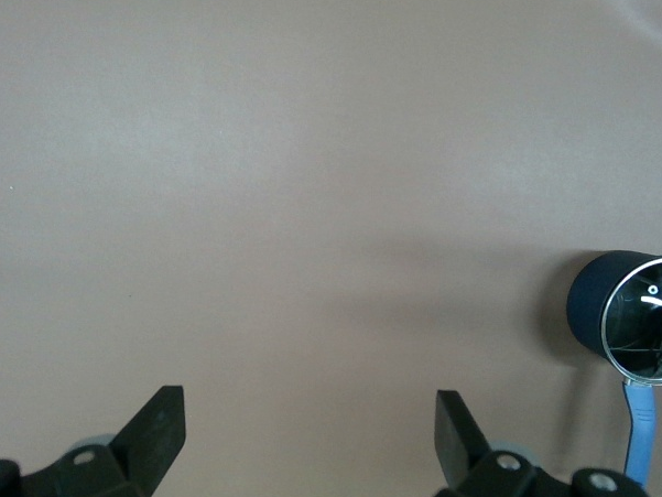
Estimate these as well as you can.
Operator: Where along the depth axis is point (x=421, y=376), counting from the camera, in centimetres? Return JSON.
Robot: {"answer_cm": 62.8}
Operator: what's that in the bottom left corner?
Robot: a black gripper finger
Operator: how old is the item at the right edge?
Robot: can't tell from the photo
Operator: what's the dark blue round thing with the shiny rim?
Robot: It looks like a small pot or pan with a handle.
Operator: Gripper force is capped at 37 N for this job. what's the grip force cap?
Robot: It's capped at 37 N.
